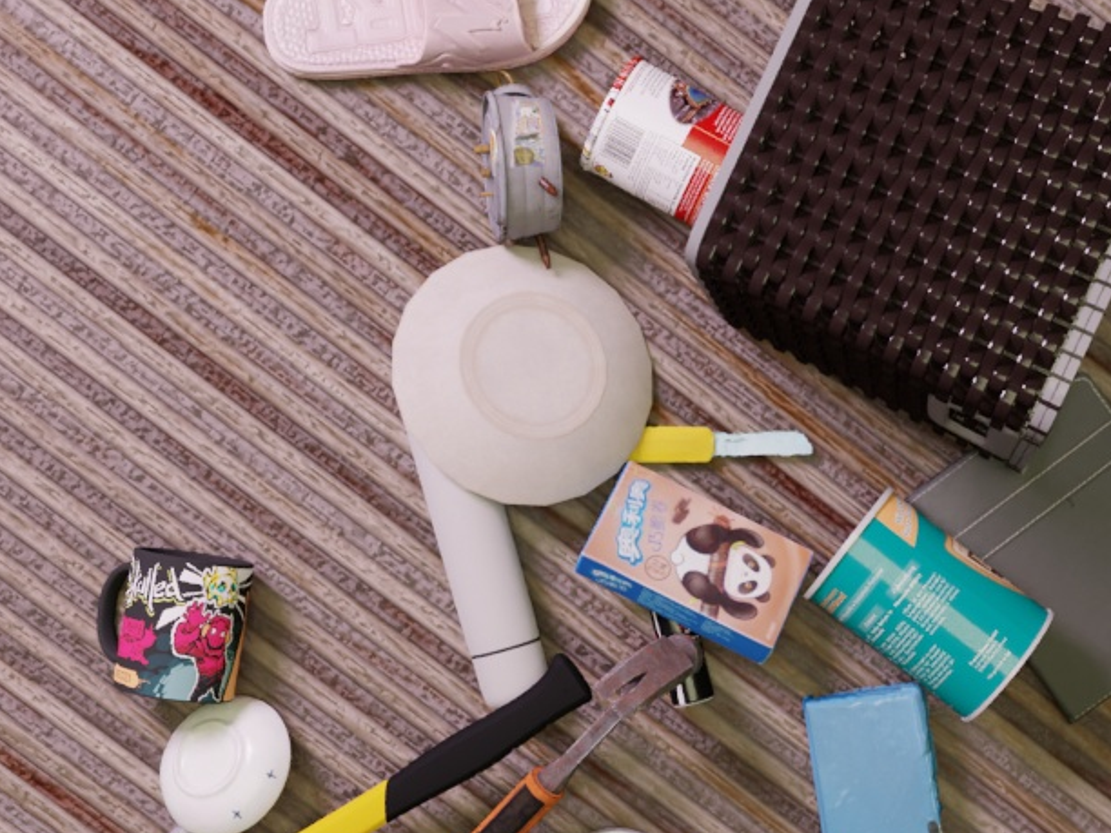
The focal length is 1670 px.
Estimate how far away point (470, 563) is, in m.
1.166
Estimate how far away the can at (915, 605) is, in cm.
117.3
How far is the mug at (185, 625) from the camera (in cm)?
117.9
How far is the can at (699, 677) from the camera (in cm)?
120.9
